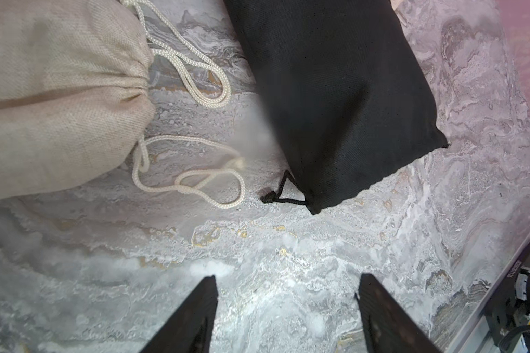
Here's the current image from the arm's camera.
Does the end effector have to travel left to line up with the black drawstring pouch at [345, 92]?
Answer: No.
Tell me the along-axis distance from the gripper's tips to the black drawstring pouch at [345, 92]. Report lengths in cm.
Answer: 11.0
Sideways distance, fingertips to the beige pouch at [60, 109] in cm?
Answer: left by 10.4
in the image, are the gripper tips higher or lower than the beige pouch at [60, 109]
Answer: Lower.
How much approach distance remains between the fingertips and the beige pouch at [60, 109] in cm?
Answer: 4.0
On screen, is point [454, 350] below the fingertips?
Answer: Yes.
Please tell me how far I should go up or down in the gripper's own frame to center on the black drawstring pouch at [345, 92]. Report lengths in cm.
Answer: up by 5.0
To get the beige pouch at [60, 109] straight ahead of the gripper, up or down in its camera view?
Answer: up
